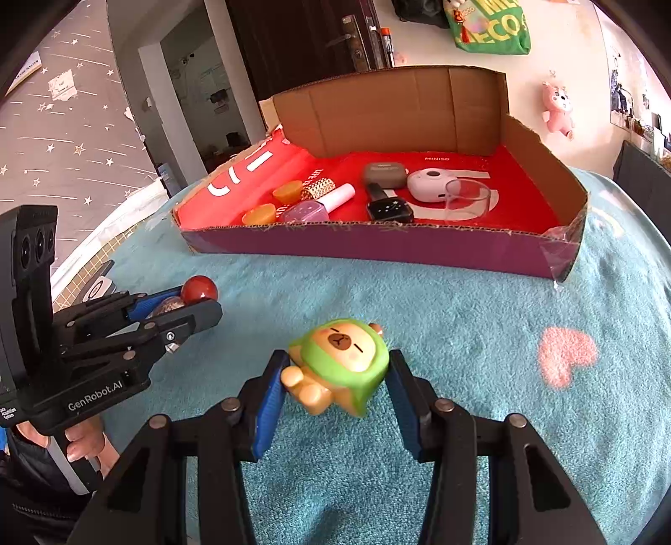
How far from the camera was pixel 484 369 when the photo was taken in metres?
0.113

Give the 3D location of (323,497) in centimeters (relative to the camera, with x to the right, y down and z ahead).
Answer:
(-0.6, 9.3, 8.8)

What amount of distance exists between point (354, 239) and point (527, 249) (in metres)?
0.113

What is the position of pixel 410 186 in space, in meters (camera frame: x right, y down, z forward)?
(0.071, -0.101, 0.225)

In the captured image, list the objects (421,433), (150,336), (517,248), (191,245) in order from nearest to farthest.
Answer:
(421,433), (150,336), (517,248), (191,245)

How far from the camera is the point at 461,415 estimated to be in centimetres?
6.9

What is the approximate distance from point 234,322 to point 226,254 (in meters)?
0.100

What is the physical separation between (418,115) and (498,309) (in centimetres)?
30.2

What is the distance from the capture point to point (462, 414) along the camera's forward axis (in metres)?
0.069

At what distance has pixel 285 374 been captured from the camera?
0.327 ft

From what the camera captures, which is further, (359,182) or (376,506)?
(359,182)

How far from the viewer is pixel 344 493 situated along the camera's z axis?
0.288ft

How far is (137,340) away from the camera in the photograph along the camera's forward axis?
0.097 metres

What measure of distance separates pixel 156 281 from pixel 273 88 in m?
1.203

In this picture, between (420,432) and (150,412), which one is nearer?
(420,432)

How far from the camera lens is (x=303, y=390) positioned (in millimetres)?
95

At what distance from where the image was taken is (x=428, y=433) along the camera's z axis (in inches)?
2.67
